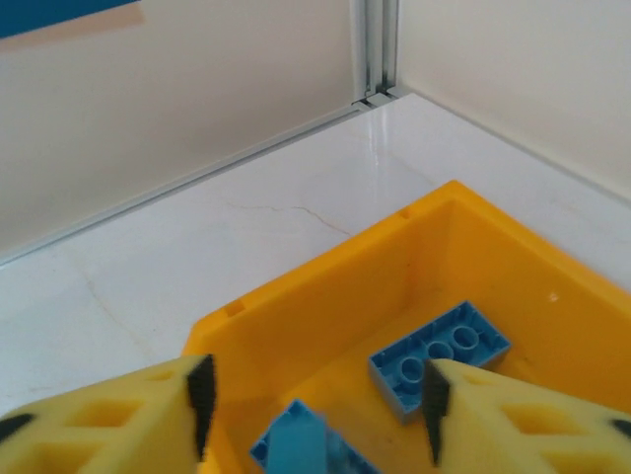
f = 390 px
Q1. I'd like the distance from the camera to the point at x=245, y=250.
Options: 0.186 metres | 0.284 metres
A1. 0.284 metres

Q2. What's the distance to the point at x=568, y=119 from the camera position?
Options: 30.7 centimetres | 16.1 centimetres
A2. 30.7 centimetres

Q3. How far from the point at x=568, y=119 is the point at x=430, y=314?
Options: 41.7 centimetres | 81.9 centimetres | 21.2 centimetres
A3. 21.2 centimetres

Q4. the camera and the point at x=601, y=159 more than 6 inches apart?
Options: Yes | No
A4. Yes

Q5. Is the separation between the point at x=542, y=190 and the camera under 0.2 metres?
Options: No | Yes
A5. No

